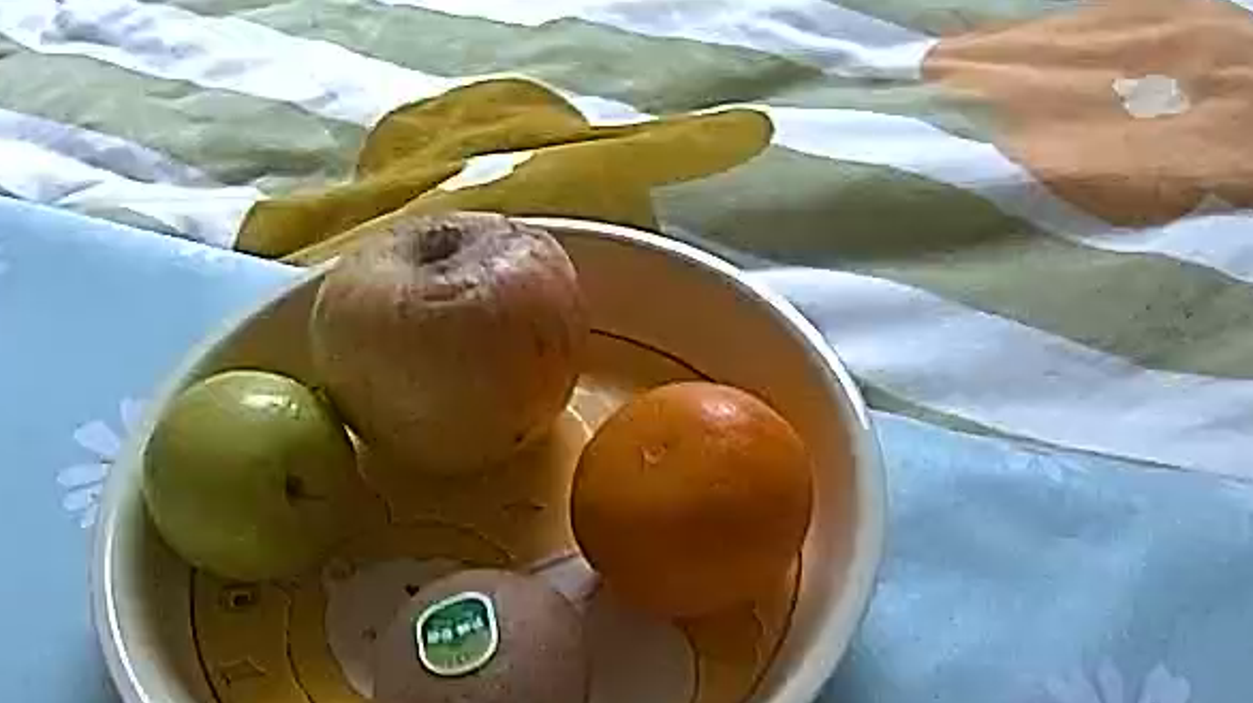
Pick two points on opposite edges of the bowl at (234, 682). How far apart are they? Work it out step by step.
True size ≈ 19.5 cm
Opposite edges: (100, 647), (878, 460)
Size in the image = √((878 - 100)² + (647 - 460)²) = 800 px
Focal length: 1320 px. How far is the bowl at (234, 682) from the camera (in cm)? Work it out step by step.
Distance = focal length · true size / size in the image = 1320 · 19.5 / 800 = 32.2 cm
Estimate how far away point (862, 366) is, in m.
0.64
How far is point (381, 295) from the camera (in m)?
0.32
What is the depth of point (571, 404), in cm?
37.5
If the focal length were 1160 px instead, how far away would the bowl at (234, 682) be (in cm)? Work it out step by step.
Distance = focal length · true size / size in the image = 1160 · 19.5 / 800 = 28.3 cm
